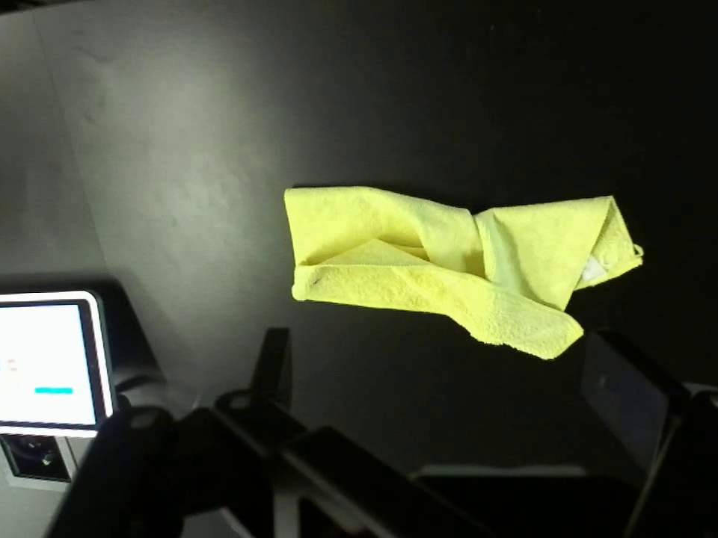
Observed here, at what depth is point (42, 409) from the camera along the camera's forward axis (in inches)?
29.55

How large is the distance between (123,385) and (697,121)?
2.490 ft

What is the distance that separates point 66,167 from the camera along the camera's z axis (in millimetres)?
653

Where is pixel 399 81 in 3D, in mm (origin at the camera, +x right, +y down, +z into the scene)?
(37, -178, 522)

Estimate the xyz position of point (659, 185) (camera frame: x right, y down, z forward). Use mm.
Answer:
(269, -75, 505)

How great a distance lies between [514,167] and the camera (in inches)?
20.81

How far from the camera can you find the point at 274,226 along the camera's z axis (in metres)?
0.617

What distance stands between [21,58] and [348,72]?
38.2 centimetres

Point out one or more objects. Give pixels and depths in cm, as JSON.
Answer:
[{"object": "towel", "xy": [446, 287], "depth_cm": 56.1}]

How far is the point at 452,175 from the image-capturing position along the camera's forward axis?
54.5cm

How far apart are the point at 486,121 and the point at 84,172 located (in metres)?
0.470

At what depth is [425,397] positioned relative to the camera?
66.2 cm

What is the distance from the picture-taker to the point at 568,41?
1.562 ft

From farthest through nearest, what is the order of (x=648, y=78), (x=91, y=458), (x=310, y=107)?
1. (x=310, y=107)
2. (x=648, y=78)
3. (x=91, y=458)

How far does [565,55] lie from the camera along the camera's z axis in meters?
0.481

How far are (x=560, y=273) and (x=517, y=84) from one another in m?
0.184

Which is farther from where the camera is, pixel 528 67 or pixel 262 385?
pixel 528 67

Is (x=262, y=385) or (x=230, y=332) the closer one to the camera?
(x=262, y=385)
